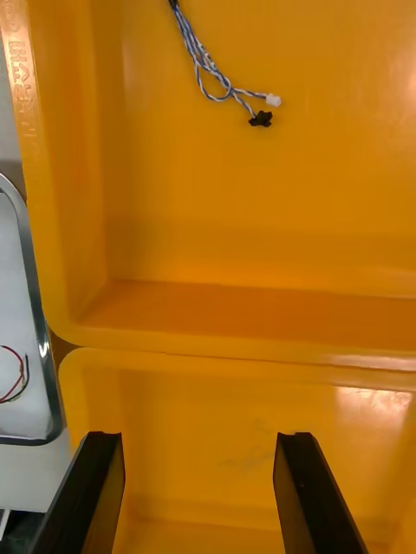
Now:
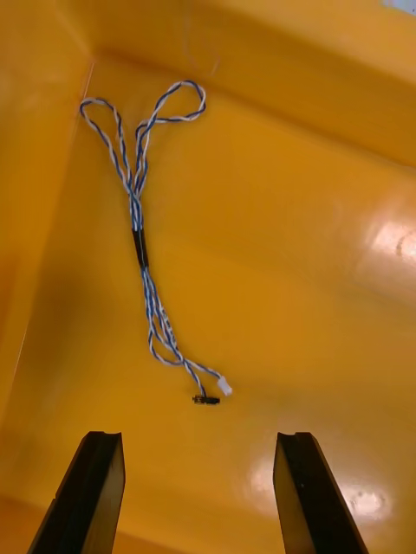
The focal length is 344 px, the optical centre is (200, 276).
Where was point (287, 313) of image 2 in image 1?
[311, 6]
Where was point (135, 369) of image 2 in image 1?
[194, 115]
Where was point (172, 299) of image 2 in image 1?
[207, 31]
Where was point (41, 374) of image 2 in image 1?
[120, 149]
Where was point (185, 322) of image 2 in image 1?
[223, 51]
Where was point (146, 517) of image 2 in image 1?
[239, 258]
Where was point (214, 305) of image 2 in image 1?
[244, 24]
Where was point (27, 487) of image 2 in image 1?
[138, 261]
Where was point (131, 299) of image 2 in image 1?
[173, 45]
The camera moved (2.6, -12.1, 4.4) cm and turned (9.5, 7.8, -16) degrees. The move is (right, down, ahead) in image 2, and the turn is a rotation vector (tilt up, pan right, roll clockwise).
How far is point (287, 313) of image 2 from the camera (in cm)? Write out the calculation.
In image 1: (311, 6)
Lens distortion: too large to triangulate
Depth by eye ≈ 18.0 cm
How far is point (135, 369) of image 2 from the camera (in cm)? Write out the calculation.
In image 1: (194, 115)
Lens distortion: small
Without the rotation = (194, 115) rotated by (-9.5, -7.8, 16) degrees = (184, 177)
Parallax in y = 177 - 369 = -192 px
Pixels from centre = 177 - 276 = -99 px
Depth = (focal length × move down - pixels from centre × move ahead) / parallax = (344 × (-12.1) - (-99) × 4.4) / (-192) = (-4162.4 - (-435.6)) / (-192) = -3726.8 / (-192) = 19.4 cm
